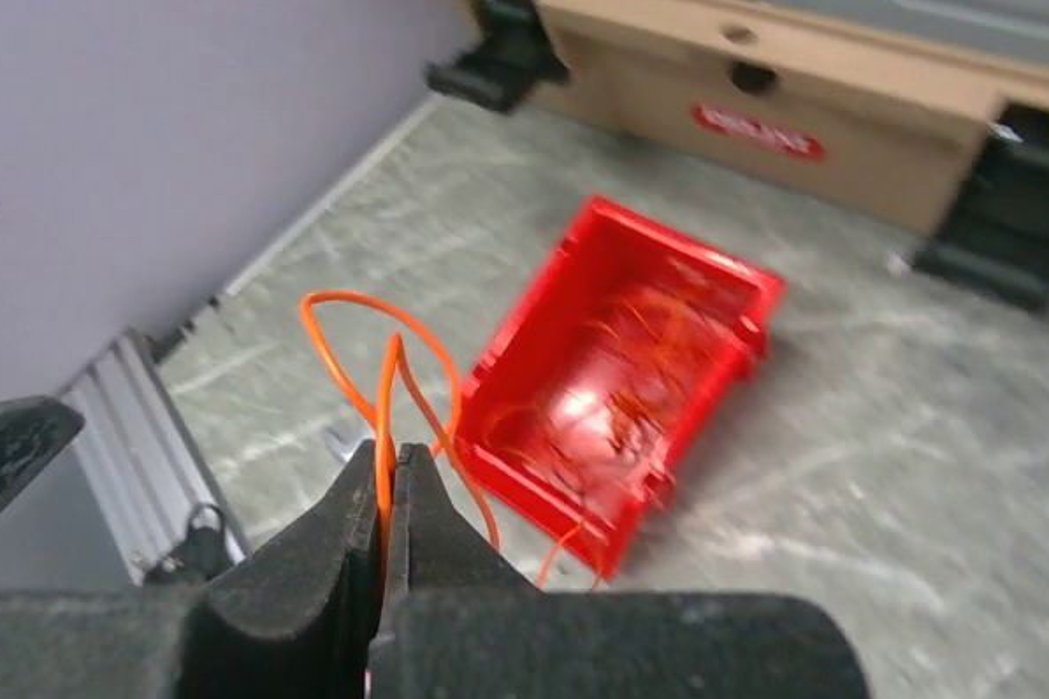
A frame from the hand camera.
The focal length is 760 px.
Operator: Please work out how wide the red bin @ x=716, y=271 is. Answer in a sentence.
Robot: Edge to edge, the red bin @ x=716, y=271 spans 12 centimetres.
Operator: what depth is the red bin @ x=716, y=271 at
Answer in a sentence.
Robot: Along the camera's viewing axis, the red bin @ x=716, y=271 is 41 centimetres out.
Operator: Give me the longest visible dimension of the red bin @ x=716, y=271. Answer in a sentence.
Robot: The estimated length of the red bin @ x=716, y=271 is 18 centimetres.
